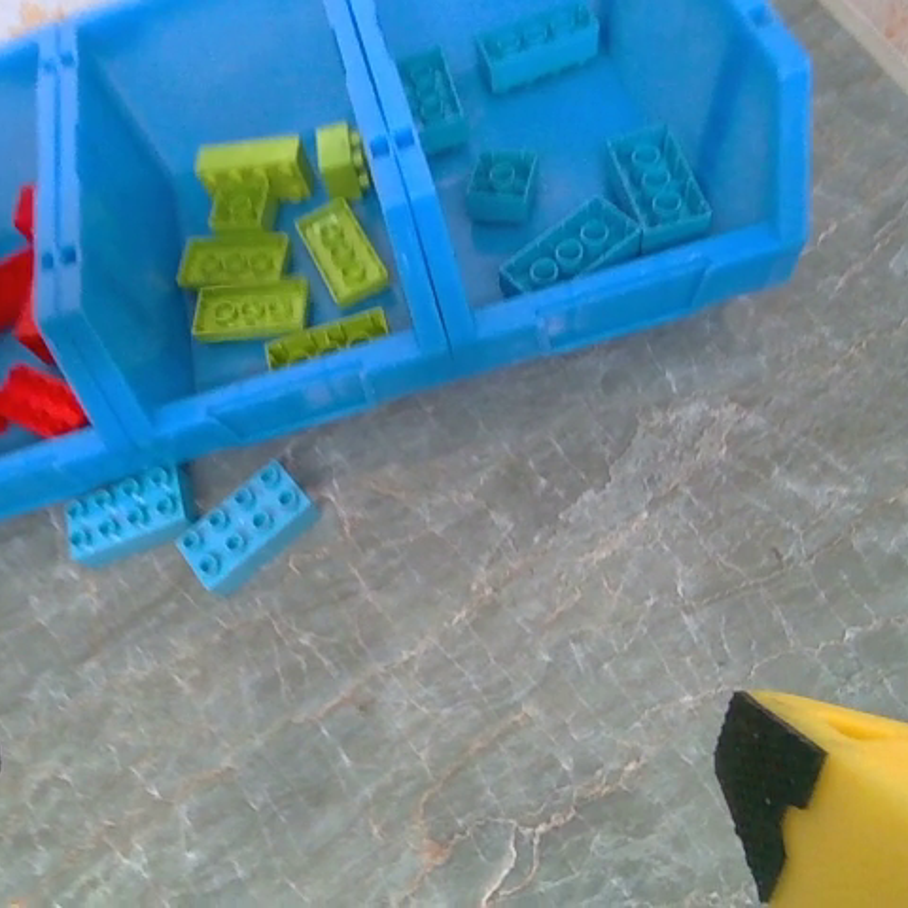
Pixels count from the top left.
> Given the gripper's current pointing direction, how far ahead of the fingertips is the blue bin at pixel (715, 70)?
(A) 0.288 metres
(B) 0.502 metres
A
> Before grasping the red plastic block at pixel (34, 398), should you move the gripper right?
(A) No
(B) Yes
A
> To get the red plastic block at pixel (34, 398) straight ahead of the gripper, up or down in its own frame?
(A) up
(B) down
B
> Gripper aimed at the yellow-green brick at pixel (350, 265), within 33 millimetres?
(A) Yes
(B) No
A
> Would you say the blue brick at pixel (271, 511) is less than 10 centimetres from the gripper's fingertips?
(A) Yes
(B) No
B
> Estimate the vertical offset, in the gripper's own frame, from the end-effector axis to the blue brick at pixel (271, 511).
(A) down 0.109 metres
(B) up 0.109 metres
A
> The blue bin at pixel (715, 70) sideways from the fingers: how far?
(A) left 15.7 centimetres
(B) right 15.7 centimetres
B
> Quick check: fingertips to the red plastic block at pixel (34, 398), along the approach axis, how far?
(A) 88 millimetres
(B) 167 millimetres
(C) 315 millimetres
C
